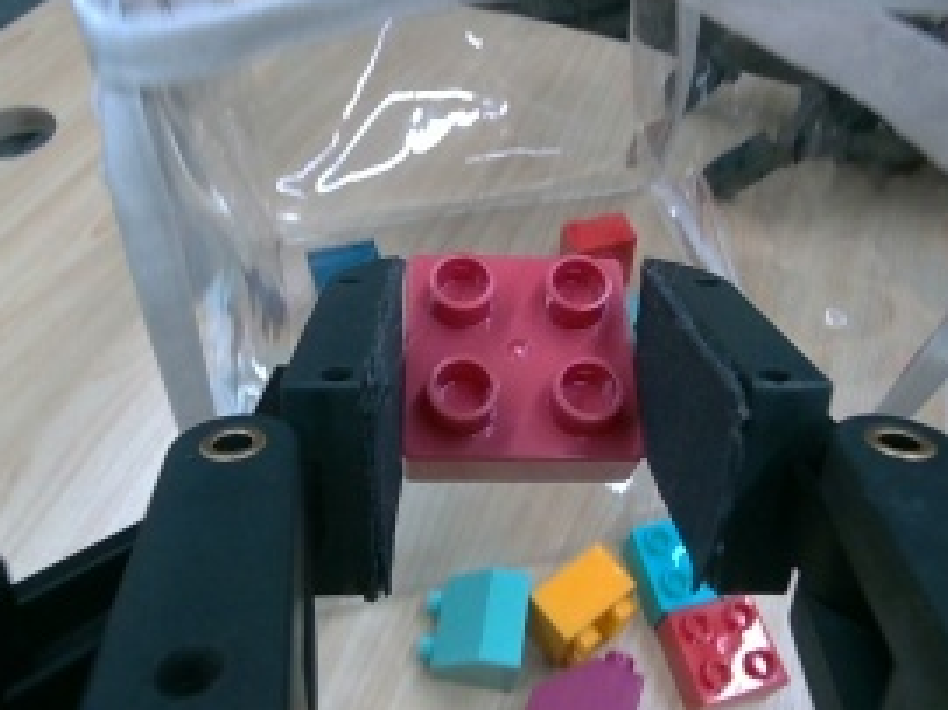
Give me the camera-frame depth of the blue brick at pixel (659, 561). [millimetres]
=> 273 mm
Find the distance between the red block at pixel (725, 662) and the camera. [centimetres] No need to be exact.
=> 25 cm
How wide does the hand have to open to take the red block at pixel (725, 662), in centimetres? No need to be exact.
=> 3 cm
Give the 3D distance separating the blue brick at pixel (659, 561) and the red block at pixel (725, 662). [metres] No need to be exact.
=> 0.04 m
